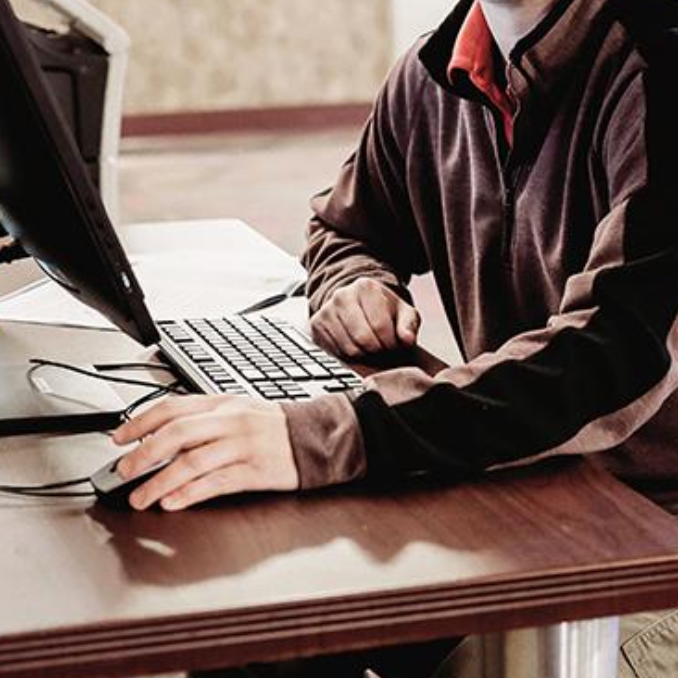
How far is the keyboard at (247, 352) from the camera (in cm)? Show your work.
Edge pixels: (157, 325), (361, 390)
Actual size ≈ 18.8 cm
Size in pixels = √((361 − 157)² + (390 − 325)²) = 214 px
Focal length ≈ 1770 px
Distance from the camera = focal length × actual size ÷ size in pixels = 1770 × 18.8 ÷ 214 = 155.5 cm
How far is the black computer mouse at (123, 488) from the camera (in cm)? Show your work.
Edge pixels: (162, 462), (118, 507)
Actual size ≈ 4.3 cm
Size in pixels = √((162 − 118)² + (507 − 462)²) = 63 px
Distance from the camera = focal length × actual size ÷ size in pixels = 1770 × 4.3 ÷ 63 = 120.8 cm
